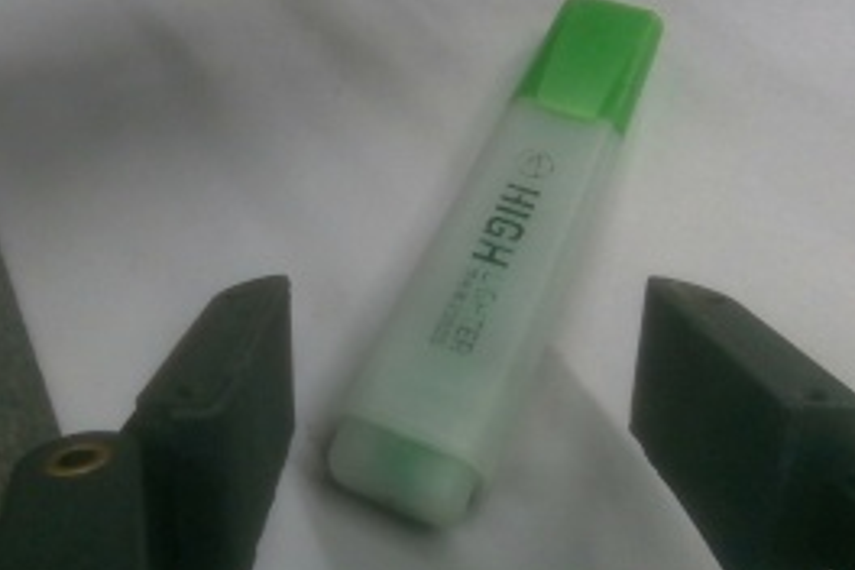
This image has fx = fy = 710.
[INFO] estimated depth of the green-capped highlighter: 10.2 cm
[INFO] the green-capped highlighter est. width: 2.3 cm
